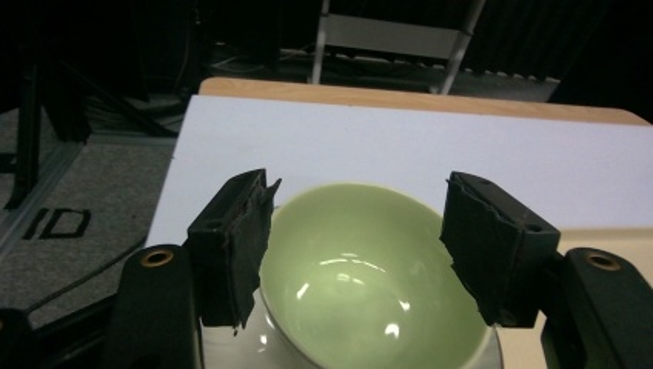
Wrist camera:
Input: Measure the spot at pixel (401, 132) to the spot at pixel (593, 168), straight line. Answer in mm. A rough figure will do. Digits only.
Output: 256
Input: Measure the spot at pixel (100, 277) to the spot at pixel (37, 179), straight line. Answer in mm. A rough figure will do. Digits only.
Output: 477
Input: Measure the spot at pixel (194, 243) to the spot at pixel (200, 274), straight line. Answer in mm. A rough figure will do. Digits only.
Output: 7
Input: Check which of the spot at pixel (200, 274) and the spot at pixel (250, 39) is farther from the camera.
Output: spot at pixel (250, 39)
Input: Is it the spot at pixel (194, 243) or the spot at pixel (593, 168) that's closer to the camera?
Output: spot at pixel (194, 243)
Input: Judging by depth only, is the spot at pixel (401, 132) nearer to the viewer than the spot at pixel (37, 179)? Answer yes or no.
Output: yes
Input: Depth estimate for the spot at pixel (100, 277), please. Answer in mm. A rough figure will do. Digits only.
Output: 862
